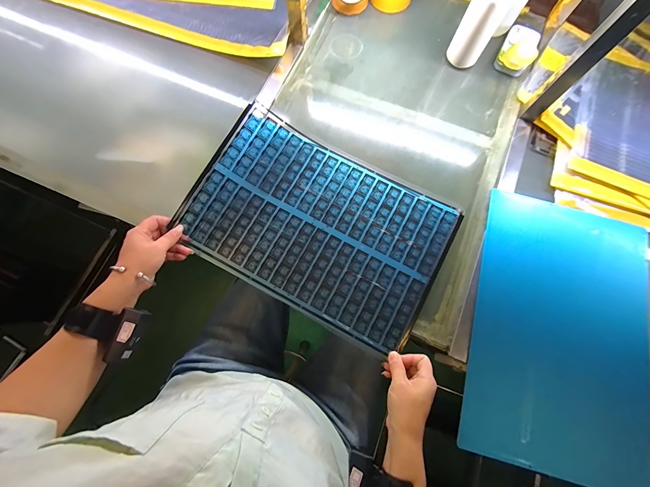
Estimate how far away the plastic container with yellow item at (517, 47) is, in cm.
58.7
